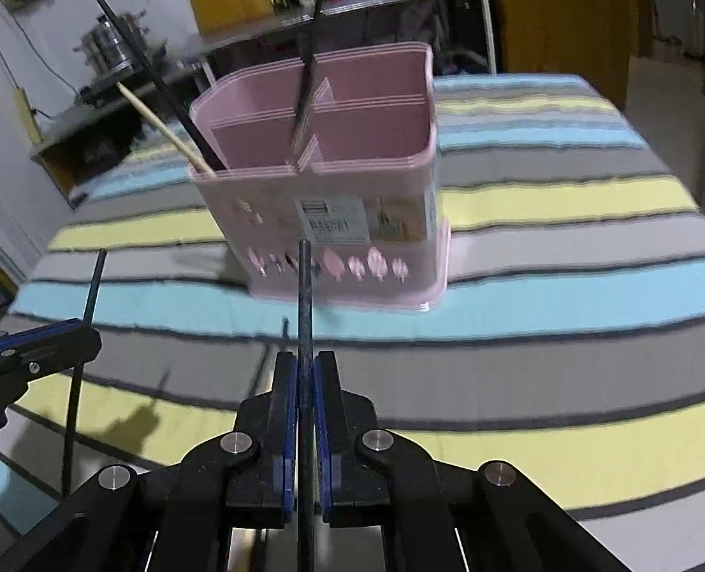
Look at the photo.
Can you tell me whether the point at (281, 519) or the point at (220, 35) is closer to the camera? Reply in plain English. Of the point at (220, 35) and the point at (281, 519), the one nearer the lens is the point at (281, 519).
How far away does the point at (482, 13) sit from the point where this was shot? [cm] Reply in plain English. The point at (482, 13) appears at a camera distance of 111.9 centimeters.
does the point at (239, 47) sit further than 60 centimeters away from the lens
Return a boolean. True
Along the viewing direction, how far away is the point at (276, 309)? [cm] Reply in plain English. The point at (276, 309) appears at a camera distance of 27.5 centimeters.
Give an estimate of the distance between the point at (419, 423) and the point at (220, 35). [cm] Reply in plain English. The point at (419, 423) and the point at (220, 35) are 142.0 centimeters apart.
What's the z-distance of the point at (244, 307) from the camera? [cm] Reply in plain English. From the look of it, the point at (244, 307) is 28.1 centimeters from the camera.
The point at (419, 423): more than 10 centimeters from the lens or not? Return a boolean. True
